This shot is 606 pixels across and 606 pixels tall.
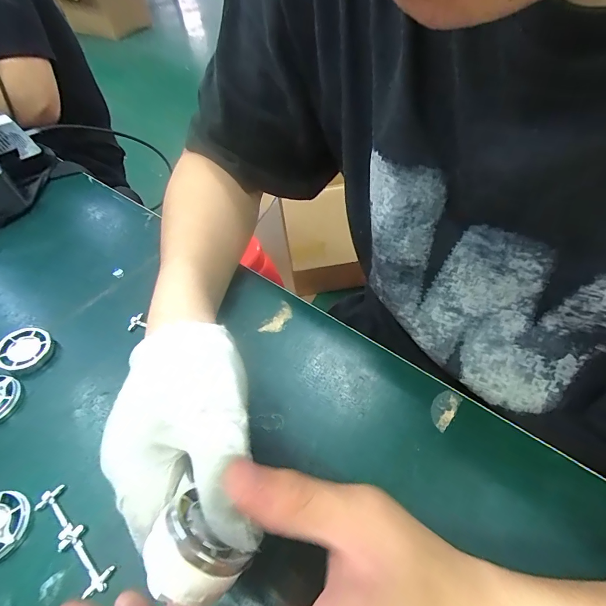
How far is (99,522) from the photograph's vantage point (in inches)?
8.94

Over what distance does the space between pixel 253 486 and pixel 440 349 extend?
223 mm

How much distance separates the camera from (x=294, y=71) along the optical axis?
27.2 centimetres

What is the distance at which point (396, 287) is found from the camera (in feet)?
0.974

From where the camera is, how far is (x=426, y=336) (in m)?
0.305

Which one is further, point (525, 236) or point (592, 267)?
point (525, 236)

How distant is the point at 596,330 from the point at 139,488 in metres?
0.303

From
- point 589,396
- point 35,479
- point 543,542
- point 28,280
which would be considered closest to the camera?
point 543,542

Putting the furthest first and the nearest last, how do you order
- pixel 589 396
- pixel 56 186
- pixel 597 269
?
pixel 56 186 > pixel 589 396 > pixel 597 269

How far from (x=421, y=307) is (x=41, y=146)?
0.521 metres

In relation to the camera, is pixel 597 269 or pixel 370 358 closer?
pixel 597 269

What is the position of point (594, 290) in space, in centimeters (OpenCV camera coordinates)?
(18.6, -0.8, 23.2)

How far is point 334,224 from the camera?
1.043 m

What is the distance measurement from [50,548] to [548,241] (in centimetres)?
36.0

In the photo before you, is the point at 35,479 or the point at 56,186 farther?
the point at 56,186

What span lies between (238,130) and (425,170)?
16.6 cm

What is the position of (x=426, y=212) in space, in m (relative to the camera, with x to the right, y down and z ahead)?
(0.087, -0.063, 0.258)

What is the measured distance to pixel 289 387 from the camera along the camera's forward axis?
0.905 ft

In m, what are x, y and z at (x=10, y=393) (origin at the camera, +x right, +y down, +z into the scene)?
(-0.222, 0.069, 0.282)

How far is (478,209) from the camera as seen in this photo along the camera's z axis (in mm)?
249

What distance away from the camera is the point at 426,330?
30.4 cm

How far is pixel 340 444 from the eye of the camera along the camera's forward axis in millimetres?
248

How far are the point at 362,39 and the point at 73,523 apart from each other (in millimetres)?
346
